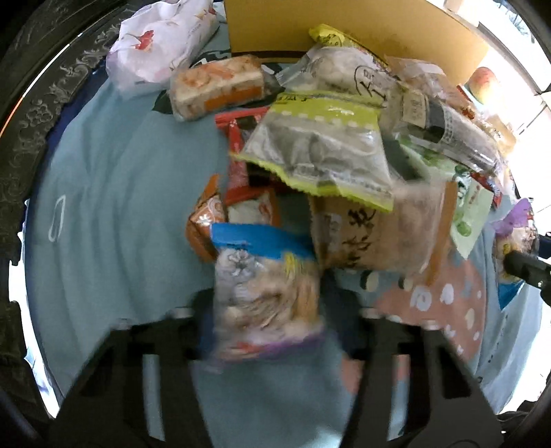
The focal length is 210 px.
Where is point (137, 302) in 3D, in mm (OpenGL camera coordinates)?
(-92, -55, -113)

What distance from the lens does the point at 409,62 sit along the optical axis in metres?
0.125

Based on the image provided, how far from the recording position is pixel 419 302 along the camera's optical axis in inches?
4.65

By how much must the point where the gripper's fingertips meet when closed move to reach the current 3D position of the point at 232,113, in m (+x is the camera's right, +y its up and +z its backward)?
(-0.031, 0.113, -0.009)

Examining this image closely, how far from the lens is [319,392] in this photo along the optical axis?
3.90 inches

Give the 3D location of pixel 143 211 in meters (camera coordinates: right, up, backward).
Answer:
(-0.096, 0.006, -0.134)

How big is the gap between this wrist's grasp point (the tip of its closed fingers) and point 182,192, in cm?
8.5

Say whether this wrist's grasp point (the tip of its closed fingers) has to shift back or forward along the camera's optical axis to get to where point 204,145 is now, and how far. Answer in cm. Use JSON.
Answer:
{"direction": "forward", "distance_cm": 2.1}

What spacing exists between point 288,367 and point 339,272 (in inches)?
2.63

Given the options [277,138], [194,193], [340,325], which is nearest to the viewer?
[340,325]

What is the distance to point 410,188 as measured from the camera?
92 millimetres

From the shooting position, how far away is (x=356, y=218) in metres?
0.094

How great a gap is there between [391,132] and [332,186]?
0.072 meters

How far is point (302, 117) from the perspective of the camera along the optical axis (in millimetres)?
111

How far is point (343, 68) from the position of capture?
12.9 cm

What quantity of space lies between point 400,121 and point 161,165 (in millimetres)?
178

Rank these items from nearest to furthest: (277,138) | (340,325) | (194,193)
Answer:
(340,325), (277,138), (194,193)

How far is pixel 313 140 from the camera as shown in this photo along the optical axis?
0.103 m

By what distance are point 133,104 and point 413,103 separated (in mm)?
265

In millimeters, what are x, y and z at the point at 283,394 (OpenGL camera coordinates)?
(5, -107, -99)

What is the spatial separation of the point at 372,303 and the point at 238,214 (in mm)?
100

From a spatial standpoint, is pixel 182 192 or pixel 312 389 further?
pixel 182 192

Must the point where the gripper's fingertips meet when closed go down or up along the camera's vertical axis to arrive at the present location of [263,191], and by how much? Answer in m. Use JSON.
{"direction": "up", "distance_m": 0.051}

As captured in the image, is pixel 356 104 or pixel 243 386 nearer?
pixel 243 386

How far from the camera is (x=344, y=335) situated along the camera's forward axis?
2.95 inches

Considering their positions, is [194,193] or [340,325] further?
[194,193]

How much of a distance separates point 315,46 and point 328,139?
115 millimetres
